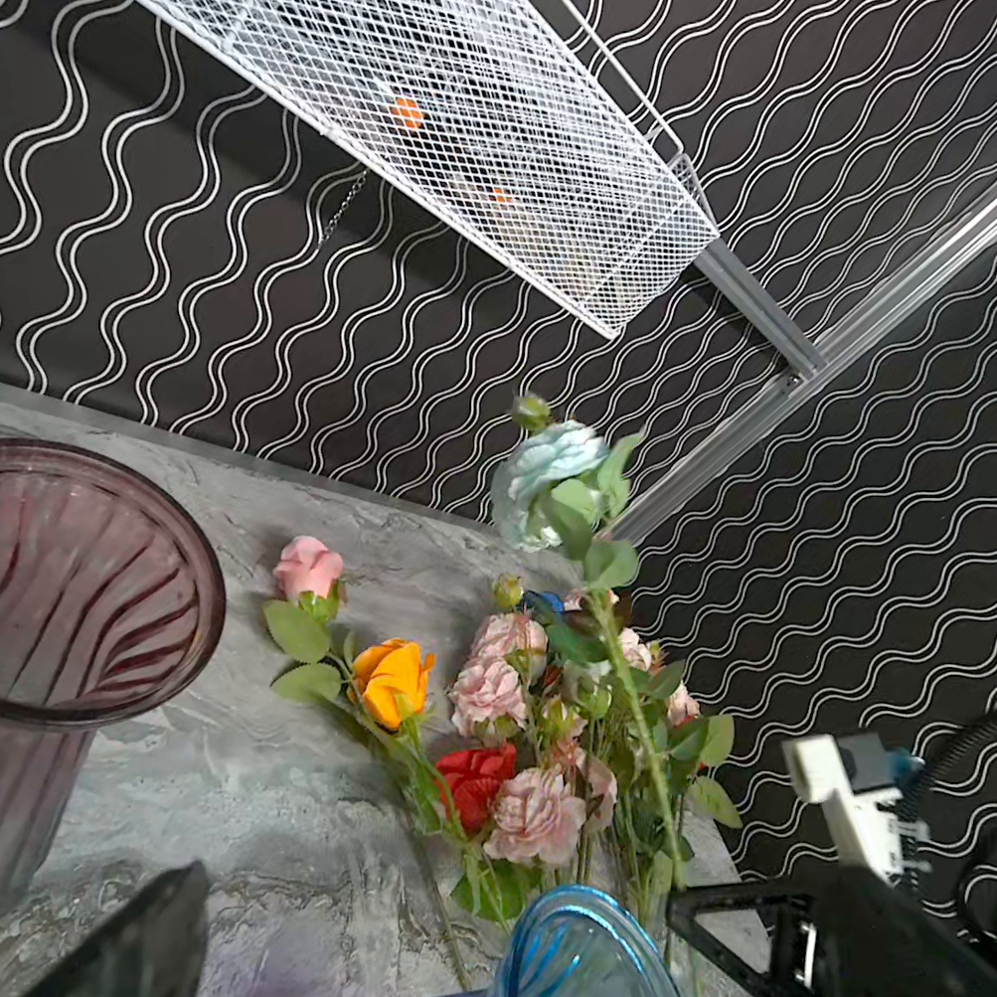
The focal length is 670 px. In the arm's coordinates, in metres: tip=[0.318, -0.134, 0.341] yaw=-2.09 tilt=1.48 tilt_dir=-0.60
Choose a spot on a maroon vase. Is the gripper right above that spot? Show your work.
Maroon vase: pixel (35, 571)
Going straight down, the gripper lands: below the image
Error right in the image ~ -0.097 m
Error up in the image ~ 0.131 m
Image right, in the arm's axes = (cos(yaw), sin(yaw)) = (cos(-2.09), sin(-2.09)) = (-0.496, -0.868)
Image up, in the arm's axes = (-sin(yaw), cos(yaw)) = (0.868, -0.496)
Move = error right * image right + error up * image up = -0.097 * (-0.496, -0.868) + 0.131 * (0.868, -0.496) = (0.162, 0.019) m
New position = tip + move = (0.318, -0.134) + (0.162, 0.019) = (0.480, -0.115) m
Length of the move = sqrt(0.162**2 + 0.019**2) = 0.163 m
Lined up (within 0.02 m)? 0.163 >= 0.02, so no
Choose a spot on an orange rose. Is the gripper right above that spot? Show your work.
Orange rose: pixel (393, 666)
Going straight down, the gripper lands: below the image
Error right in the image ~ 0.108 m
Error up in the image ~ 0.322 m
Image right, in the arm's axes = (cos(yaw), sin(yaw)) = (cos(-2.09), sin(-2.09)) = (-0.496, -0.868)
Image up, in the arm's axes = (-sin(yaw), cos(yaw)) = (0.868, -0.496)
Move = error right * image right + error up * image up = 0.108 * (-0.496, -0.868) + 0.322 * (0.868, -0.496) = (0.226, -0.253) m
New position = tip + move = (0.318, -0.134) + (0.226, -0.253) = (0.544, -0.387) m
Length of the move = sqrt(0.226**2 + (-0.253)**2) = 0.339 m
Lined up (within 0.02 m)? 0.339 >= 0.02, so no
